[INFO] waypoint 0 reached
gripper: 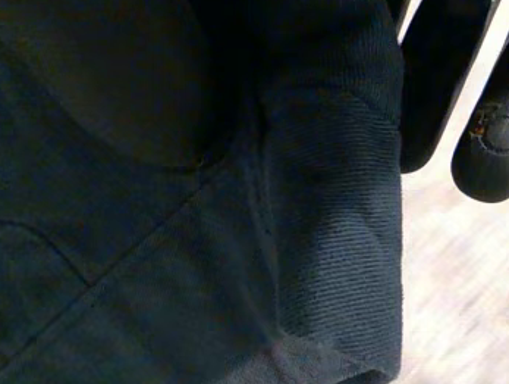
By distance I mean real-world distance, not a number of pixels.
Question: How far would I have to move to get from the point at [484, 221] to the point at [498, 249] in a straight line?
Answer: approx. 3.3 centimeters

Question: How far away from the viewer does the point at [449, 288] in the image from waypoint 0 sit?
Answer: approx. 57.5 centimeters

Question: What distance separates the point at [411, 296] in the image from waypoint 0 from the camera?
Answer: approx. 56.9 centimeters

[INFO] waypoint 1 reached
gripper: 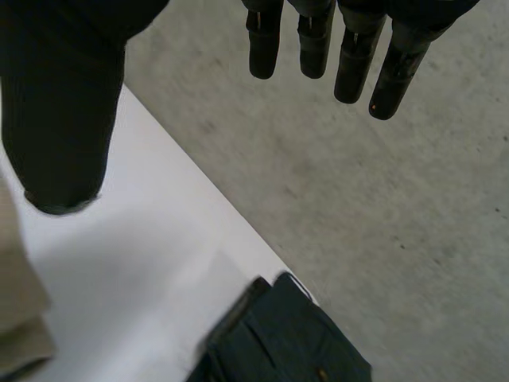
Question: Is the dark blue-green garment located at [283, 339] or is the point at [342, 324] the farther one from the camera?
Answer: the point at [342, 324]

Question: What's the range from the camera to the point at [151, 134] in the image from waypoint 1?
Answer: approx. 55.7 centimeters

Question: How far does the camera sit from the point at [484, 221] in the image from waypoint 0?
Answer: approx. 60.3 centimeters

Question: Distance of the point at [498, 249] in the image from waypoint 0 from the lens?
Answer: approx. 59.3 centimeters

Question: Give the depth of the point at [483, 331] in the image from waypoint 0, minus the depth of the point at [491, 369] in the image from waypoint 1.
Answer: -9.3 centimeters

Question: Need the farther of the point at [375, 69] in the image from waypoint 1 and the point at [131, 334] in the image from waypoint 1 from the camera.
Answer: the point at [375, 69] in the image from waypoint 1

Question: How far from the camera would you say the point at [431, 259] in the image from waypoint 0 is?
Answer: approx. 58.4 centimeters

